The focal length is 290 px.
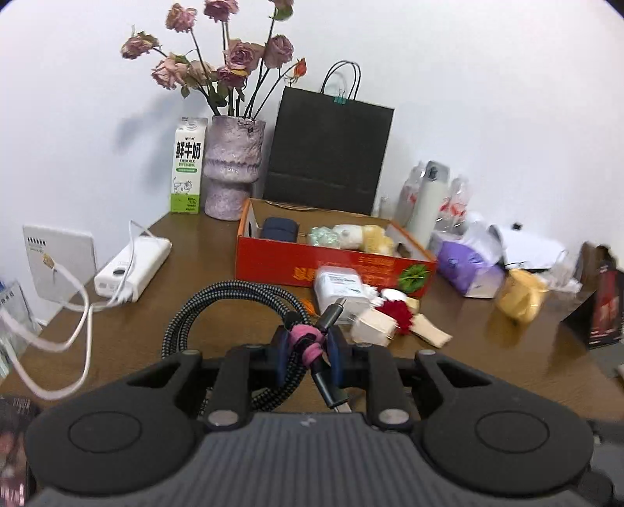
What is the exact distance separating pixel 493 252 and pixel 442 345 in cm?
27.3

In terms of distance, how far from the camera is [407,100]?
641mm

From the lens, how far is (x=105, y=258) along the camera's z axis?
78.9 cm

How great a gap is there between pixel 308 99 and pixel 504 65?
0.64 meters

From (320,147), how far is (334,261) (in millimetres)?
299

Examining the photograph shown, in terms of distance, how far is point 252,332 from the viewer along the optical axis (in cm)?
32.6

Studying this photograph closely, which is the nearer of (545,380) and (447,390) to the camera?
(447,390)

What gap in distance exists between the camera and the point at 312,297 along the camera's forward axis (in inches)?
16.48

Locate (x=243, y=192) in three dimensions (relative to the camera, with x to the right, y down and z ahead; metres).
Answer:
(-0.151, -0.153, 0.636)

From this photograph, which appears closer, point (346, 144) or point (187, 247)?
point (187, 247)

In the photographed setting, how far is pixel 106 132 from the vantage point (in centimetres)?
62.9

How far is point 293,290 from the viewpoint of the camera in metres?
0.43

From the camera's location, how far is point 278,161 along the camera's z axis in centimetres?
60.1

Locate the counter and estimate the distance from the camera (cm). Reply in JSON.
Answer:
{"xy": [187, 242], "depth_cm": 50.6}

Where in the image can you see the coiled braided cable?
(203, 307)

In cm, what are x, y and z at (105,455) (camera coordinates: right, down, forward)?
(-3.9, 3.7, 3.6)

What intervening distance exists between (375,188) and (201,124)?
42.2 cm

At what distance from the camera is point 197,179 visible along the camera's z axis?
61.9 cm

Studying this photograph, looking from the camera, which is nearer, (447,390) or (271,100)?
(447,390)
